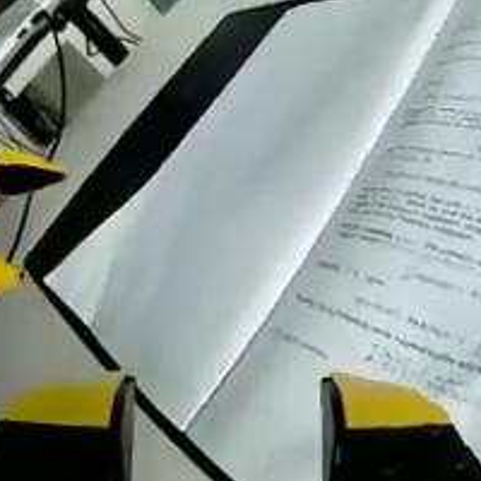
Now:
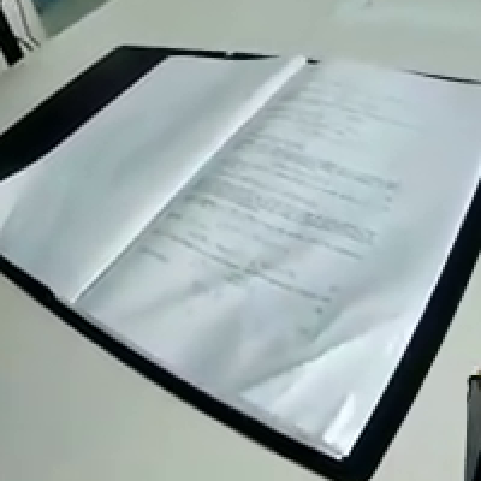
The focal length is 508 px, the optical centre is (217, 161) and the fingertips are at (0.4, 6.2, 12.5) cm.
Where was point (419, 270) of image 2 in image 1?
out of view
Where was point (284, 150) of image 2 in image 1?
out of view
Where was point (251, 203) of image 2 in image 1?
[455, 225]
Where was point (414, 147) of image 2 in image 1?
out of view
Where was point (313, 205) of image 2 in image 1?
out of view
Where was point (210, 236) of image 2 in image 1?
[394, 302]
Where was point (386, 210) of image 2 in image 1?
out of view
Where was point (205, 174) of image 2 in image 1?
[368, 181]
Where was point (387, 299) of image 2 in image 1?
out of view
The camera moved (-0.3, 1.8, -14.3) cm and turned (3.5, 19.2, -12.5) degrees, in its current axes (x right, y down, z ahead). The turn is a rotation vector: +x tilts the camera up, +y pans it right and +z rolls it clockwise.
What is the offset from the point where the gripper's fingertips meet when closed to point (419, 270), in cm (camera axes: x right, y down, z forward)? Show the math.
Same point in image 1: out of view, so can't triangulate
Depth by eye ≈ 25.0 cm
Right of the camera ≈ 10.7 cm
Down from the camera ≈ 5.8 cm
Offset = (right, down, depth) - fingertips = (10.7, 5.8, 25.0) - (0.4, 6.2, 12.5) = (10.3, -0.4, 12.5) cm
Between the fingers? no
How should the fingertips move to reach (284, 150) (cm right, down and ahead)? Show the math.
Same point in image 1: out of view, so can't triangulate
Depth by eye ≈ 35.8 cm
Right of the camera = (x - centre x) · depth / focal length = (284 - 217) · 35.8 / 508 = 4.7 cm
Down from the camera = (y - centre y) · depth / focal length = (150 - 161) · 35.8 / 508 = -0.8 cm
Offset = (right, down, depth) - fingertips = (4.7, -0.8, 35.8) - (0.4, 6.2, 12.5) = (4.3, -7.0, 23.3) cm
Between the fingers? no
